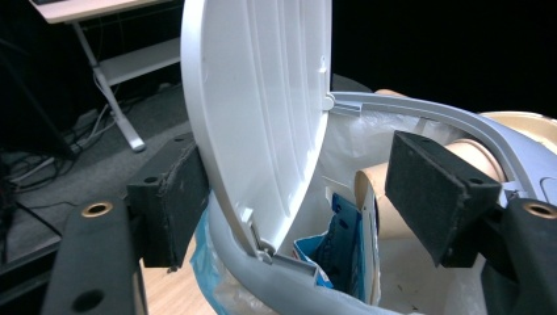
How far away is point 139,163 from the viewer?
1560 mm

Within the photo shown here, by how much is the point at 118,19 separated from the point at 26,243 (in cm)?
131.7

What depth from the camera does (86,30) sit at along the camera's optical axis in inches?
63.25

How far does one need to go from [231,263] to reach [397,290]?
0.270 m

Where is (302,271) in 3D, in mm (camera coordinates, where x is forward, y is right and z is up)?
(129, 11, -52)

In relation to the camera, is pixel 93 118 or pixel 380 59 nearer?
pixel 380 59

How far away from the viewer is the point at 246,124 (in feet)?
0.373

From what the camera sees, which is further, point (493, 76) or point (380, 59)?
point (380, 59)

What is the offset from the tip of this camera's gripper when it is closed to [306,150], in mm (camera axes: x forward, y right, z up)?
(103, 16, 1)

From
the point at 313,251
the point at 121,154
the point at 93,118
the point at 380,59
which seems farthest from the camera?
the point at 93,118

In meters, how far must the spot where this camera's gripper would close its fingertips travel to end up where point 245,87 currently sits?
0.028

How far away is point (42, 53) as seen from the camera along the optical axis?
5.135 feet

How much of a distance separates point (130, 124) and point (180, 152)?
1.973 meters

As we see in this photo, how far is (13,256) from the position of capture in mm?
1178

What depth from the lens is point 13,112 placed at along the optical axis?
125.5 centimetres

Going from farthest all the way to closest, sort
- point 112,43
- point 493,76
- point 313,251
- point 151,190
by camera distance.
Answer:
point 112,43 → point 493,76 → point 313,251 → point 151,190

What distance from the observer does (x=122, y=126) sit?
1749mm

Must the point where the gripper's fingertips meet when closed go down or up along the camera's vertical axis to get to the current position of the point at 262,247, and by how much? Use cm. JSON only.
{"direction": "down", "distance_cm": 4.6}

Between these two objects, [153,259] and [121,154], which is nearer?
[153,259]

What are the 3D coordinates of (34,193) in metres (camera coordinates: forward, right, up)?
(1.420, -1.224, -0.180)

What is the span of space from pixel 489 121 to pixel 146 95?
7.345 ft

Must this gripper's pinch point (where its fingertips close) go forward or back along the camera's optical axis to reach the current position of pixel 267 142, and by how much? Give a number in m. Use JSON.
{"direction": "forward", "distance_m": 0.037}

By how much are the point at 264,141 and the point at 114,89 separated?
7.029ft

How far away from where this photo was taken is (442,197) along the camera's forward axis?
7.9 cm

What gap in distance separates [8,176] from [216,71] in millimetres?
2022

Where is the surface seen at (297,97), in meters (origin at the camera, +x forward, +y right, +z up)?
(0.184, 0.012, 0.039)

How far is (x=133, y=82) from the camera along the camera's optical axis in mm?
1999
